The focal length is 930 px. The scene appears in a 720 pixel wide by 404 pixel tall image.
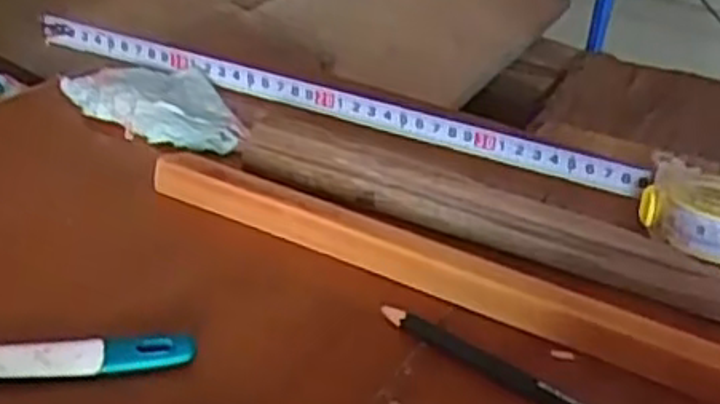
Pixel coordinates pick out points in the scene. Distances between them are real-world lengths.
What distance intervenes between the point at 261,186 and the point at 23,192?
0.119m

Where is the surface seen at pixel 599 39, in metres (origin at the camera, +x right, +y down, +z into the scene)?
(0.475, -0.323, 1.818)

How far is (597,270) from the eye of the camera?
0.423 meters

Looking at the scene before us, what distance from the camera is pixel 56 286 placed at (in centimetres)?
39.9

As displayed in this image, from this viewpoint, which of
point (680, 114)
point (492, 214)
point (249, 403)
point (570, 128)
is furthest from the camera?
point (680, 114)

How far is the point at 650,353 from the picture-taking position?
36.1 centimetres

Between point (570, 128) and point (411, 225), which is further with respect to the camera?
point (570, 128)

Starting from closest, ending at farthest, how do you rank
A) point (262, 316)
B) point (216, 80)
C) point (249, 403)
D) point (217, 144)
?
point (249, 403) < point (262, 316) < point (217, 144) < point (216, 80)

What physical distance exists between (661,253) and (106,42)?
38.1 centimetres

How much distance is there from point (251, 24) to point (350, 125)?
53.9 cm

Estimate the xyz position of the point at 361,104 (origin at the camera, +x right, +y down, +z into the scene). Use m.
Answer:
(0.001, -0.057, 0.547)

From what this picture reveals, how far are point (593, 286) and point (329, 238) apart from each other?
12.3cm

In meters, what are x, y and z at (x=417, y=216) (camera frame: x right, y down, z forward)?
(0.028, 0.007, 0.455)

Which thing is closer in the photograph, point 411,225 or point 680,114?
point 411,225

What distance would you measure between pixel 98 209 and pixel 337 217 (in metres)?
0.125

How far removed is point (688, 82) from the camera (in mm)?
1387

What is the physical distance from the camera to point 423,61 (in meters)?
1.432

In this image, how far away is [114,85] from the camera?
0.531 meters

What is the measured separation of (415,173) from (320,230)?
0.064 meters

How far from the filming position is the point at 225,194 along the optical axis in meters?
0.440

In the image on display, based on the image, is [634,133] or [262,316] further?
[634,133]

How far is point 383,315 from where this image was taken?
0.386 meters

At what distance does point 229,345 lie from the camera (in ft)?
1.172
